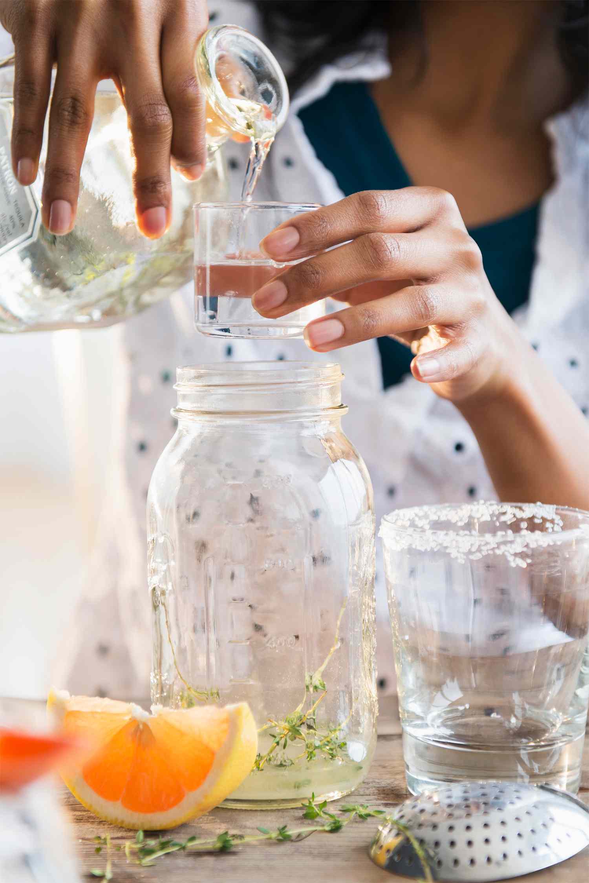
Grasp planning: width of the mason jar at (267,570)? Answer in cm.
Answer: 8.9
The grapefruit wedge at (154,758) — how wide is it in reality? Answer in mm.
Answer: 44
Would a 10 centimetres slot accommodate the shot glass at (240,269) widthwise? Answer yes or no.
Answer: Yes
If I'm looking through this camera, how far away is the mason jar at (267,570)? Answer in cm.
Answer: 53.2
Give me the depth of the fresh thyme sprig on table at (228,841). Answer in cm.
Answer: 47.4
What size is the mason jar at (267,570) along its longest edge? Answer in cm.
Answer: 17.6
